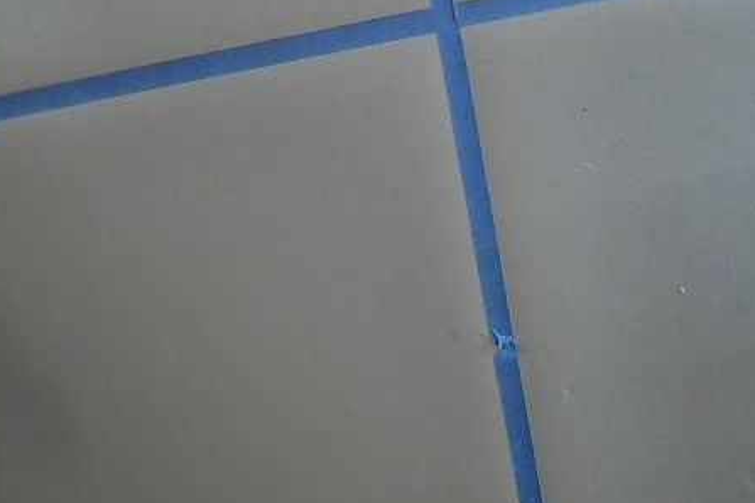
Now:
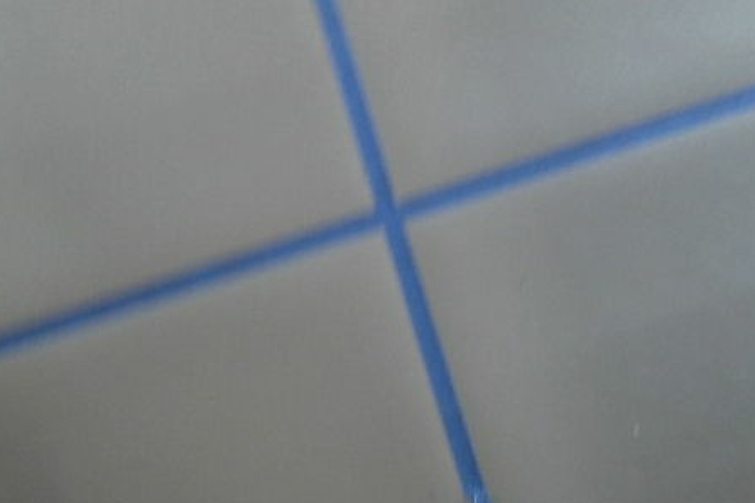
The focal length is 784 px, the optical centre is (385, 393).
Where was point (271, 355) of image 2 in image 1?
[295, 156]
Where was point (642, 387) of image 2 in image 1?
[696, 242]
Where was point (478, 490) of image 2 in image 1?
[505, 334]
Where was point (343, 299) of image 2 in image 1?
[383, 102]
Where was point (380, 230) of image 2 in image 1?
[434, 28]
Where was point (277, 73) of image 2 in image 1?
out of view
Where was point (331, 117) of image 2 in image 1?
out of view
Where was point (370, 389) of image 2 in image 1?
[401, 208]
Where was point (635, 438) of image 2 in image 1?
[680, 296]
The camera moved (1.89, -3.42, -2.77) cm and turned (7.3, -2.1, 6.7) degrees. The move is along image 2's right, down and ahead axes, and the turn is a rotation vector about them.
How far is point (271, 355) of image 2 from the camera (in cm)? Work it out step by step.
In image 1: (295, 156)
Lens distortion: small
Corrected for the turn = (295, 156) rotated by (-7.3, 2.1, -6.7) degrees = (306, 272)
Disparity in y = 272 − 355 = -83 px
Pixels from centre = 272 − 393 = -121 px
Depth = (focal length × move down − pixels from centre × move ahead) ÷ disparity = (784 × (-3.42) − (-121) × (-2.77)) ÷ (-83) = (-2681.28 − 335.17) ÷ (-83) = -3016.45 ÷ (-83) = 36.3 cm
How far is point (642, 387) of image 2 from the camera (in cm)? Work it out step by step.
In image 1: (696, 242)
Lens distortion: small
Corrected for the turn = (696, 242) rotated by (-7.3, 2.1, -6.7) degrees = (709, 305)
Disparity in y = 305 − 387 = -82 px
Pixels from centre = 305 − 393 = -88 px
Depth = (focal length × move down − pixels from centre × move ahead) ÷ disparity = (784 × (-3.42) − (-88) × (-2.77)) ÷ (-82) = (-2681.28 − 243.76) ÷ (-82) = -2925.04 ÷ (-82) = 35.7 cm
